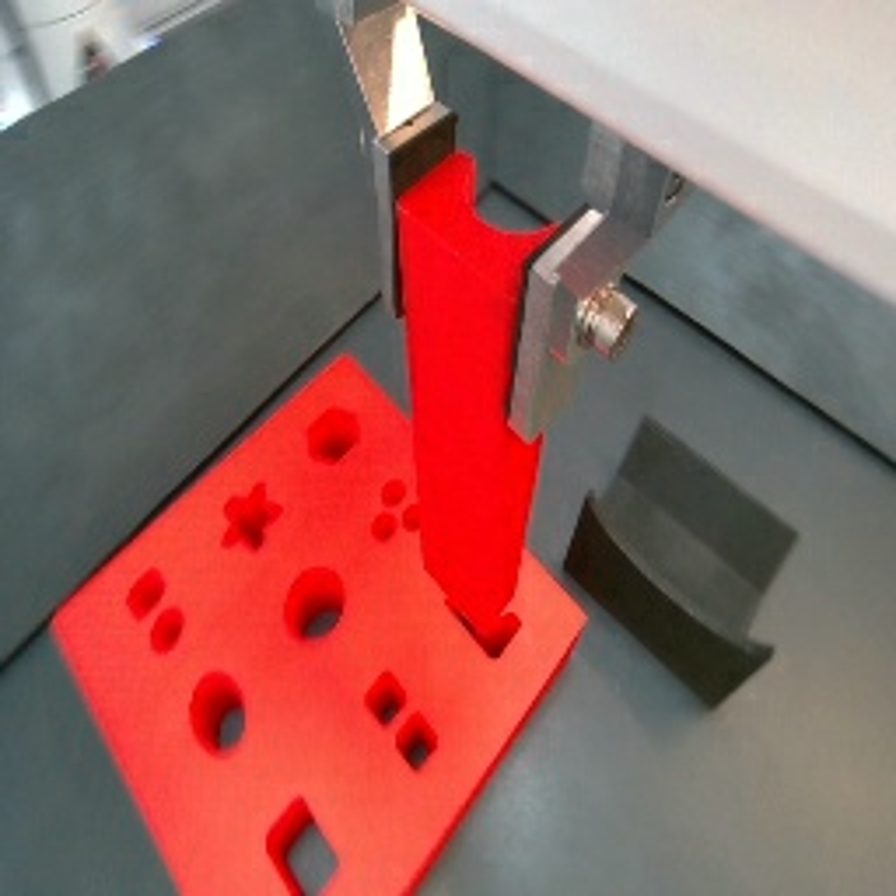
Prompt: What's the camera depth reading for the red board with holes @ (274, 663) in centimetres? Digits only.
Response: 31.4

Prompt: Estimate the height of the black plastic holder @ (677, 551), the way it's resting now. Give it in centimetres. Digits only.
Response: 6.4

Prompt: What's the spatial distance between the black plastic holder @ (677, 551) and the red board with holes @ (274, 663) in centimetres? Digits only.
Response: 28.0

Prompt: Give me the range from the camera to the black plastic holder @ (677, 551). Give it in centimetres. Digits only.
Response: 39.4

